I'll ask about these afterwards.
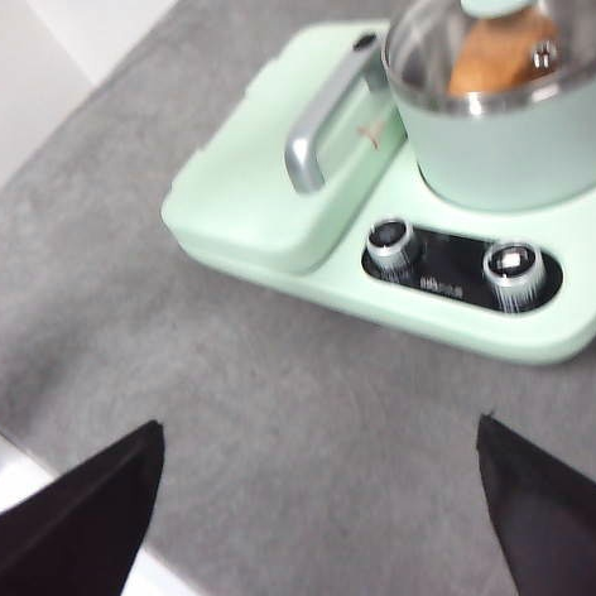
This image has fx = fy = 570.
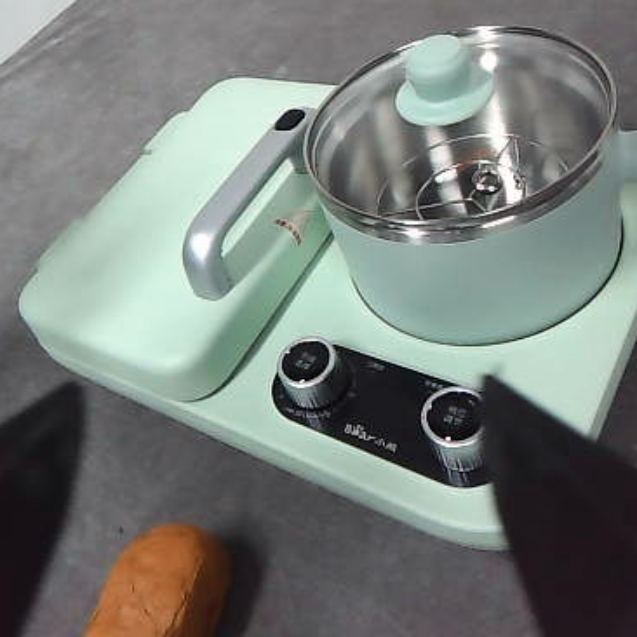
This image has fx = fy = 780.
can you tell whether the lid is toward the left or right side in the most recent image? Right
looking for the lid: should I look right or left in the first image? Right
